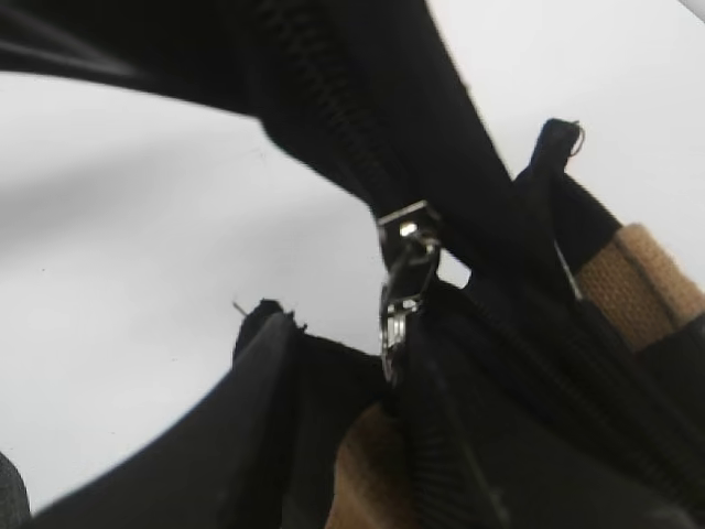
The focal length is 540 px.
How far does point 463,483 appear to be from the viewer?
0.066 metres

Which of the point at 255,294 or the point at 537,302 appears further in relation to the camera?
the point at 255,294

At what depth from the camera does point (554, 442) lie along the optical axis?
7.2 cm

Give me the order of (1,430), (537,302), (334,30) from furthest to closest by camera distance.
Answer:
(1,430) → (537,302) → (334,30)

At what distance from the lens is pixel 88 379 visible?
301mm

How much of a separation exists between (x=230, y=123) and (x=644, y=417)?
31.8cm

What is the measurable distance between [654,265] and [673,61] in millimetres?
306

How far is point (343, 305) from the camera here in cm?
31.1

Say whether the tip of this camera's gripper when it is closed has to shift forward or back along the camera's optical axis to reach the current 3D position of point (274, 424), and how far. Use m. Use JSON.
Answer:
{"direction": "back", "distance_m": 0.032}

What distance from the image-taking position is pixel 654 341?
0.139 m

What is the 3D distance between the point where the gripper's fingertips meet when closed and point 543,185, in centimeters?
7.7

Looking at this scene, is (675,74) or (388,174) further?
(675,74)

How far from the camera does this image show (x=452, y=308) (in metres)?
0.108

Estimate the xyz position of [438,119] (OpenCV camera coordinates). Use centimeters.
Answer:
(1.1, -1.7, 7.2)

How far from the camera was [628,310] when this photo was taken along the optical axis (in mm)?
145

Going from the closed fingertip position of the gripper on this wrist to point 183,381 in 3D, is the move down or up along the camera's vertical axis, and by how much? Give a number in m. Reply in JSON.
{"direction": "down", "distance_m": 0.050}

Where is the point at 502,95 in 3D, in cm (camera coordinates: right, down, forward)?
(10.0, -10.1, 36.8)

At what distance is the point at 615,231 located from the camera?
14.6 centimetres

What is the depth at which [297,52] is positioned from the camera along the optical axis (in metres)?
0.062

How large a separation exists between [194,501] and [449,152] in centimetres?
5.4

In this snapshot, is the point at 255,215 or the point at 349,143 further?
the point at 255,215

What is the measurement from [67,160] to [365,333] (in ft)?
0.761

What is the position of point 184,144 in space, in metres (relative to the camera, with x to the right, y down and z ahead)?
(-0.114, -0.067, 0.364)

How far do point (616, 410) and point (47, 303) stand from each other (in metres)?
0.314

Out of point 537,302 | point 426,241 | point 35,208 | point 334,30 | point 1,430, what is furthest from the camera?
point 35,208

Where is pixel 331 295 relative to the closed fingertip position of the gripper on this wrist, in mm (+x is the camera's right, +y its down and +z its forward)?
(-13, 4, 193)

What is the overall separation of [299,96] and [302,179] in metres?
0.284
